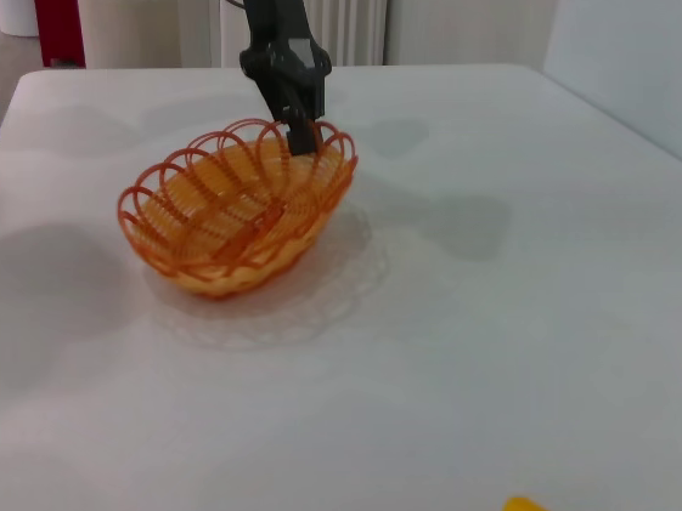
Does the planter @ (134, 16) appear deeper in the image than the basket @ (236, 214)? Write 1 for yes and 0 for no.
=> 1
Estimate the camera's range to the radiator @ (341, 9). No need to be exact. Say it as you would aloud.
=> one thousand six hundred eighty-eight millimetres
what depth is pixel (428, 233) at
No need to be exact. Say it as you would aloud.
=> five hundred two millimetres
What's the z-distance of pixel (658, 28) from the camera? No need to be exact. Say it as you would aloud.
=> six hundred sixty-eight millimetres
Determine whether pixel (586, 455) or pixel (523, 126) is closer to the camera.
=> pixel (586, 455)
